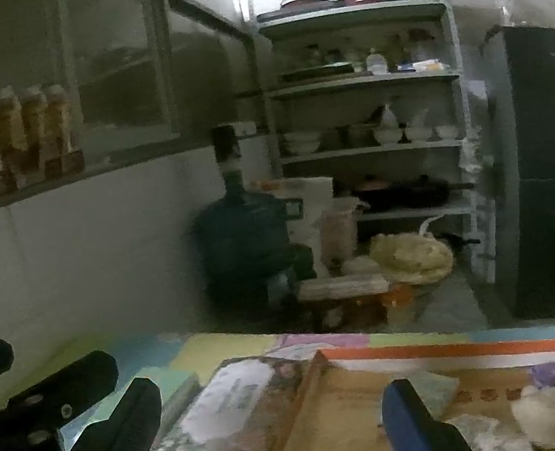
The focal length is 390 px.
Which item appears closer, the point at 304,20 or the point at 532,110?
the point at 532,110

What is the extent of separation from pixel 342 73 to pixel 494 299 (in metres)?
1.490

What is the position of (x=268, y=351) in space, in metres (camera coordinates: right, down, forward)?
(-0.011, 0.158, 0.482)

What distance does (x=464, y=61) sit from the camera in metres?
1.962

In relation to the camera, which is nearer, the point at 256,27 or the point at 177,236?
the point at 177,236

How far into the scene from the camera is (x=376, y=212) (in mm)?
1959

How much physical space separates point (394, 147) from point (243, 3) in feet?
4.215

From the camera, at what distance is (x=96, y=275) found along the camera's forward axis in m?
0.716

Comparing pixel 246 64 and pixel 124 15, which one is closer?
pixel 124 15

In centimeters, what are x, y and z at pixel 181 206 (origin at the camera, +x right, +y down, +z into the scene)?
(-26.8, -5.8, 108.6)

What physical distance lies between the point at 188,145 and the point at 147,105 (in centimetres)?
19.1

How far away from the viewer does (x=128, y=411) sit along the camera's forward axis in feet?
0.288

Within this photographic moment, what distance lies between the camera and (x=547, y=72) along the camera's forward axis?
4.582 feet

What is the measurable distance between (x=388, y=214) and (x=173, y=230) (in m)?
1.254

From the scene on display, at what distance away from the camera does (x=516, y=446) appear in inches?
8.80

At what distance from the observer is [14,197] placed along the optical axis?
0.542m

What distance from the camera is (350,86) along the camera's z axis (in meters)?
1.949

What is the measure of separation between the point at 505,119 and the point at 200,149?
1447 millimetres

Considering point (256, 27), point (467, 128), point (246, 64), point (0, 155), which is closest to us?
point (0, 155)

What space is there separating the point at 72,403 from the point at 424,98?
224.3 cm

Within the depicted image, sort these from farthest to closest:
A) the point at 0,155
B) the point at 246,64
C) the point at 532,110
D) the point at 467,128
the point at 246,64 → the point at 467,128 → the point at 532,110 → the point at 0,155

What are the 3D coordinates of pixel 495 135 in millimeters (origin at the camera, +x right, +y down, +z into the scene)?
(1164, -522, 1856)

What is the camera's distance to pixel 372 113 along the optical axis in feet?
6.981
